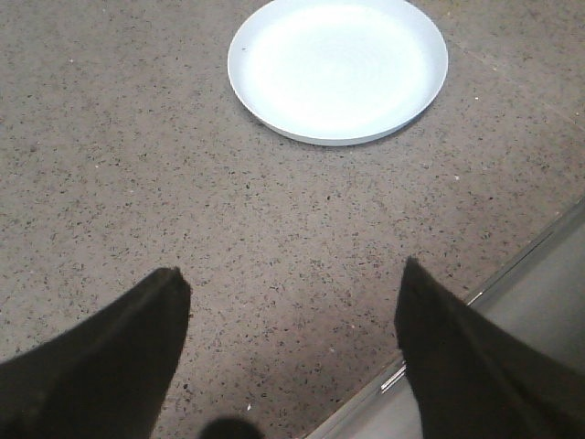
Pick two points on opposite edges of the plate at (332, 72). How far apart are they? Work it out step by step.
Real size ~ 17.8 cm
Opposite edges: (228, 73), (445, 73)
Size in the image = 445 - 228 = 217 px
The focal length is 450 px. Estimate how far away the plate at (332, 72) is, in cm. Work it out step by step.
Depth = focal length * real size / size in the image = 450 * 17.8 / 217 = 36.9 cm
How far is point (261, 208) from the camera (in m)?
0.326
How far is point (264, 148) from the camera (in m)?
0.355
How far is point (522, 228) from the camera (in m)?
0.308
